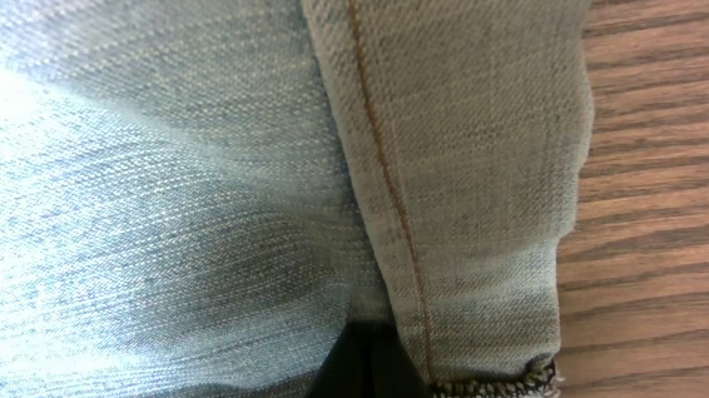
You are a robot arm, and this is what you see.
Need depth of the surface at (13,108) from the camera. -> roughly 0.072 m
Find the depth of the surface at (464,301). -> roughly 0.084 m
Compute the depth of the surface at (132,149) in camera coordinates. -> roughly 0.074 m
